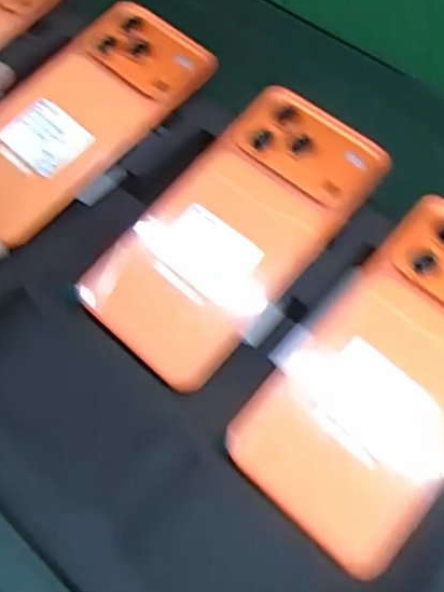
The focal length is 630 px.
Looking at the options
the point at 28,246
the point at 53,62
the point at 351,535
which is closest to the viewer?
the point at 351,535

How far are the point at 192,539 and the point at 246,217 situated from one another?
151 mm

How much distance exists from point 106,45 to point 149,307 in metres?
0.17

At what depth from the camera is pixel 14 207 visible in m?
0.34

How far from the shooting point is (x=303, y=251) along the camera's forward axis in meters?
0.32

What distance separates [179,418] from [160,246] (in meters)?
0.09

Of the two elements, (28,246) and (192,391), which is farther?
(28,246)

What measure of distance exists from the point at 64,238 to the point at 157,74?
109 mm

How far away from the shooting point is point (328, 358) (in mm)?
300

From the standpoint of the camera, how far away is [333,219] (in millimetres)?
315

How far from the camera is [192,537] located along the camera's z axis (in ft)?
0.85

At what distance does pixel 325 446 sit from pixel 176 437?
65 millimetres

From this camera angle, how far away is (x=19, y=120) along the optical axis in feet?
1.16

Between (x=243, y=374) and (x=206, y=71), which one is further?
(x=206, y=71)

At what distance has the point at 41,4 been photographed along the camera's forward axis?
0.38 meters

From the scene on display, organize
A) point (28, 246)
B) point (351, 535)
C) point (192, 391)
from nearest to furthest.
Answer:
point (351, 535)
point (192, 391)
point (28, 246)

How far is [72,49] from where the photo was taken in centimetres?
37.0

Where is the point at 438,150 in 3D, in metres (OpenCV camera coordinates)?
(0.134, -0.090, 0.387)

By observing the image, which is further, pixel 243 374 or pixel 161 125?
pixel 161 125

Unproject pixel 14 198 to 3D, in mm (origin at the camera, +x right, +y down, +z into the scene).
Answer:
(-114, -53, 340)

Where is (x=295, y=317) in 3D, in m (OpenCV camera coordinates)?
(0.037, 0.010, 0.317)

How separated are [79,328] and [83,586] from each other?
0.11 meters

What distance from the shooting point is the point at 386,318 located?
11.73 inches
